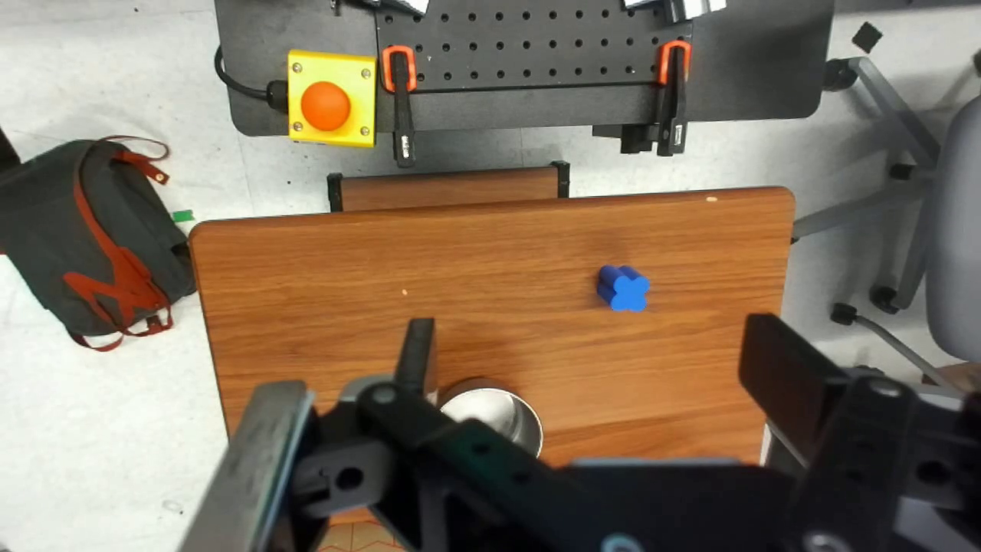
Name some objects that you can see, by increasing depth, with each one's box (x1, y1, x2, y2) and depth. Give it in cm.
- yellow emergency stop box: [287, 50, 377, 147], 48.3 cm
- black and orange clamp: [382, 45, 417, 168], 48.9 cm
- black perforated metal plate: [376, 0, 691, 93], 49.9 cm
- blue plastic block: [597, 265, 650, 312], 51.9 cm
- black and orange clamp: [656, 40, 691, 156], 52.1 cm
- gray office chair: [793, 58, 981, 385], 96.8 cm
- dark gray backpack: [0, 133, 195, 351], 106.9 cm

